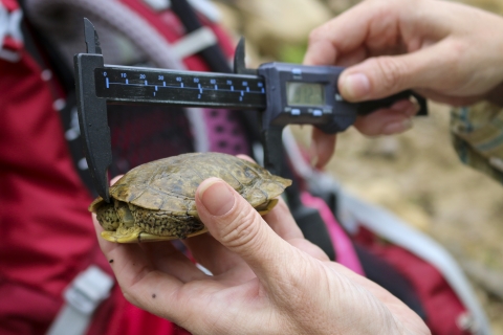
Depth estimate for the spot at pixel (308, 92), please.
Approximately 374 mm.

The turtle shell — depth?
It's roughly 312 mm from the lens.

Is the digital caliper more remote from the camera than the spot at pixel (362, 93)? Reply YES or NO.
NO.

